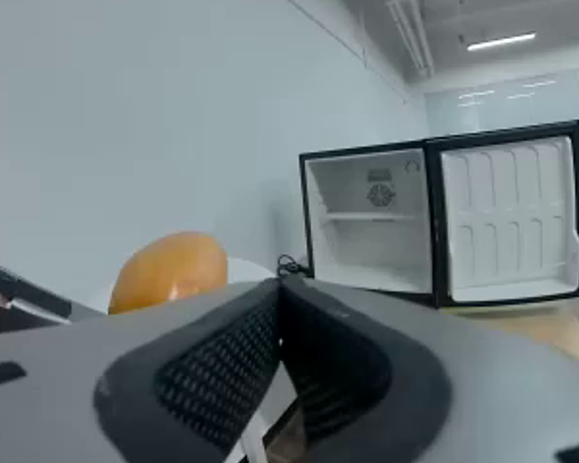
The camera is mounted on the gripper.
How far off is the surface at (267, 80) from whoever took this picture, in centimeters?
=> 107.2 cm
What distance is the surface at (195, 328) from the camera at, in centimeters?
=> 8.6 cm
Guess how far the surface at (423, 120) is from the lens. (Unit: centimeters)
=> 440.2 cm
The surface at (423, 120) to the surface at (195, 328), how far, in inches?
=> 205.4 in
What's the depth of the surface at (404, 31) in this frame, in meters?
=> 2.600 m
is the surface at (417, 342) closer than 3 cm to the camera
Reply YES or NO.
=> NO
